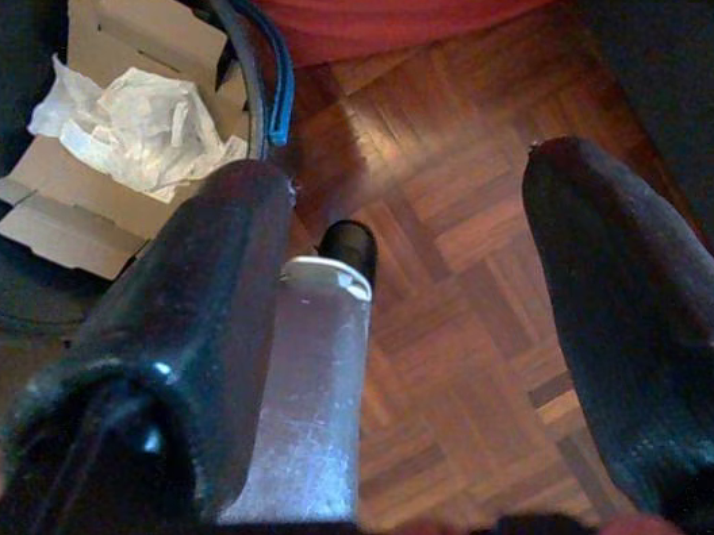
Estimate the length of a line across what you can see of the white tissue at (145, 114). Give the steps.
True span ≈ 10.7 cm
Opposite edges: (118, 181), (161, 77)
Span in pixels = √((161 - 118)² + (181 - 77)²) = 113 px
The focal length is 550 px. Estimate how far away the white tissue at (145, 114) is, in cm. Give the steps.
Distance from the camera = focal length × true span / span in pixels = 550 × 10.7 / 113 = 52.1 cm
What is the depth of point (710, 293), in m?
0.060
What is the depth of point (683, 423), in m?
0.060
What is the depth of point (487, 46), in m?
0.611
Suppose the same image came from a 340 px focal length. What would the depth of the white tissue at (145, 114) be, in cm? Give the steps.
Distance from the camera = focal length × true span / span in pixels = 340 × 10.7 / 113 = 32.2 cm
